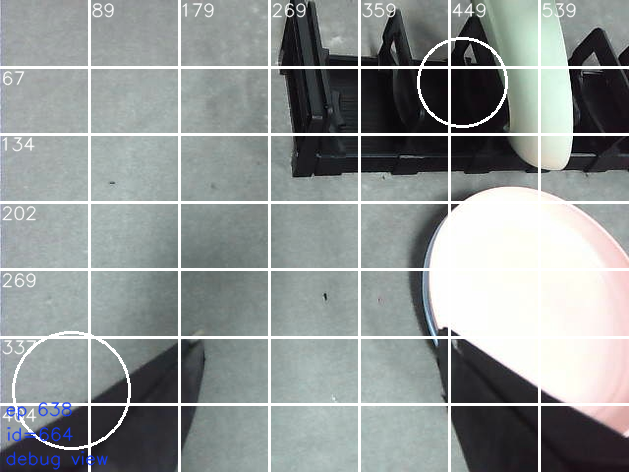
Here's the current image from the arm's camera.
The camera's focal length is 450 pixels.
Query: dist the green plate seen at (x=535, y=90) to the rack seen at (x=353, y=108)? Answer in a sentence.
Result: The real-world distance between the green plate seen at (x=535, y=90) and the rack seen at (x=353, y=108) is approximately 164 mm.
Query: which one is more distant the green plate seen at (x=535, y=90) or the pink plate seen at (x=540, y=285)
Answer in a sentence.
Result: Between the pink plate seen at (x=540, y=285) and the green plate seen at (x=535, y=90), the one that lies farther from the camera is the pink plate.
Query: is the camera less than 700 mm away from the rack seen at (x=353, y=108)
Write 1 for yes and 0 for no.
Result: 1
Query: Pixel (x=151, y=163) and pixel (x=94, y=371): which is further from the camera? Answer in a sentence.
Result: Of the pair pixel (x=151, y=163) and pixel (x=94, y=371), the one farther out is pixel (x=151, y=163).
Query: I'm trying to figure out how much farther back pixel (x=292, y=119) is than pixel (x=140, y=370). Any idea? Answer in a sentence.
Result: The front-to-back separation from pixel (x=140, y=370) back to pixel (x=292, y=119) is 284 mm.
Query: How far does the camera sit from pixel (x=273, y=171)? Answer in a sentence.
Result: From the lens, pixel (x=273, y=171) is about 368 mm away.
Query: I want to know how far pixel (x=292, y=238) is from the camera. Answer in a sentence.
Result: The distance from the camera to pixel (x=292, y=238) is 350 mm.
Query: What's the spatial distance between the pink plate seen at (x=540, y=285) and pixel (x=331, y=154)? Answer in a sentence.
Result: The actual distance between the pink plate seen at (x=540, y=285) and pixel (x=331, y=154) is close to 206 mm.
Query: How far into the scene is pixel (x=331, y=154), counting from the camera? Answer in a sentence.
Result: The z-distance from the camera to pixel (x=331, y=154) is 357 mm.
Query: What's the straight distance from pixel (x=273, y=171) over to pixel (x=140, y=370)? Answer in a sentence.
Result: Measured point to point, pixel (x=273, y=171) and pixel (x=140, y=370) are 282 mm apart.
